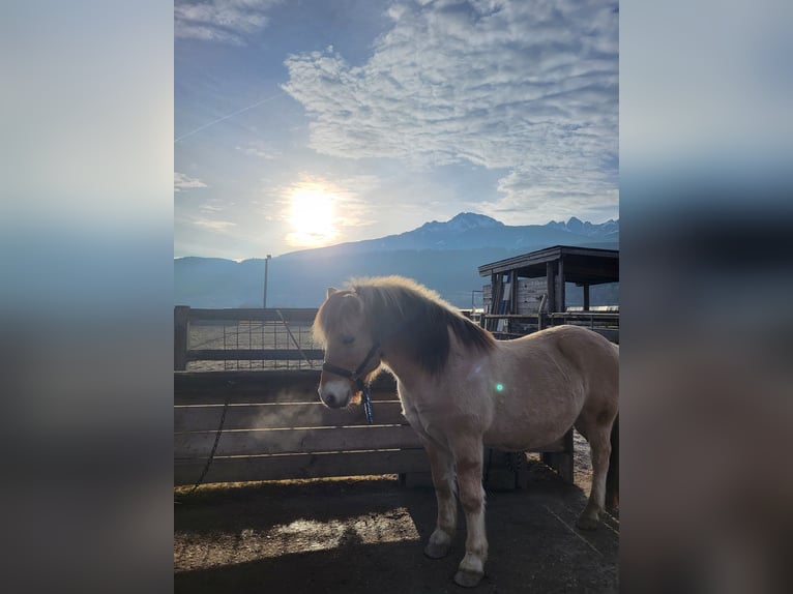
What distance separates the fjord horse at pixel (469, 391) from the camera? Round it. 8 feet
